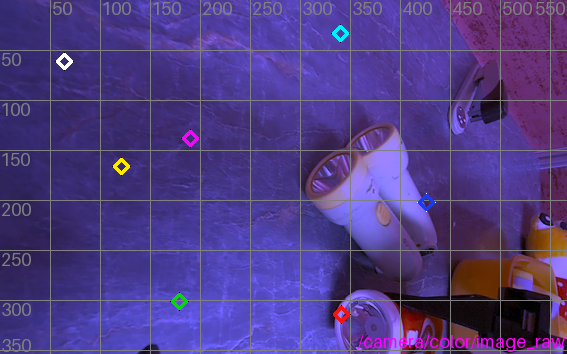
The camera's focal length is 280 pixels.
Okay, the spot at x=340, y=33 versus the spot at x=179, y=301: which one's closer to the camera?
the spot at x=179, y=301

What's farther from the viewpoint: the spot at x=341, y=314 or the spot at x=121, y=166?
the spot at x=341, y=314

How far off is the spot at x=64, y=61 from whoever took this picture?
13.6 cm

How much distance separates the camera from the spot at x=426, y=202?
31.5 cm

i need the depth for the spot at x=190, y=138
16.4 cm

